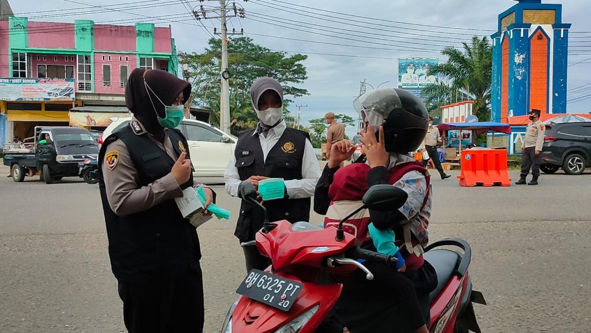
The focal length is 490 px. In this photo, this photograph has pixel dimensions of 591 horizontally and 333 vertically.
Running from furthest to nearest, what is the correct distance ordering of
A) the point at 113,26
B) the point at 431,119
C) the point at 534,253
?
the point at 113,26, the point at 431,119, the point at 534,253

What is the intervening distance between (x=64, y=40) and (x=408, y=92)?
1473 inches

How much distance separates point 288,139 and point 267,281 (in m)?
1.64

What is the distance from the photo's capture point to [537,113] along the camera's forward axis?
38.9 ft

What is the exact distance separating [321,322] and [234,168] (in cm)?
186

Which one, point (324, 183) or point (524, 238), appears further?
point (524, 238)

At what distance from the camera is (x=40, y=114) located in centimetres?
3381

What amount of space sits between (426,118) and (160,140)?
1.39 meters

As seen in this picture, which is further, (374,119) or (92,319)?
(92,319)

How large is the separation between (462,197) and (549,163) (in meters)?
6.86

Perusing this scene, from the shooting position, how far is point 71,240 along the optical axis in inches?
263

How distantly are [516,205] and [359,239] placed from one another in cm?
768

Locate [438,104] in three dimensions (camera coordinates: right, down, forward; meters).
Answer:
(12.80, -5.51, 44.25)

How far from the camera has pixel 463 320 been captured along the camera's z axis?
3.04 metres

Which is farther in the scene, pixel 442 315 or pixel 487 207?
pixel 487 207

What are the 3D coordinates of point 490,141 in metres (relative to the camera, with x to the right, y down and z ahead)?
(10.76, -1.39, 27.28)

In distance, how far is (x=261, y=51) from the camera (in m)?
41.2

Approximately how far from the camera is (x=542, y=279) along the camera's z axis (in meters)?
4.82

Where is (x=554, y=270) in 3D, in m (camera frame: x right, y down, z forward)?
(2.68, 1.07, 5.11)

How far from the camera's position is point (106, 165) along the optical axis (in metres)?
2.41

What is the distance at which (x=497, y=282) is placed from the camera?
15.6 feet

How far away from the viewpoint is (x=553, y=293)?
443 cm

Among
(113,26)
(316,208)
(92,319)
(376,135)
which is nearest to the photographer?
(376,135)
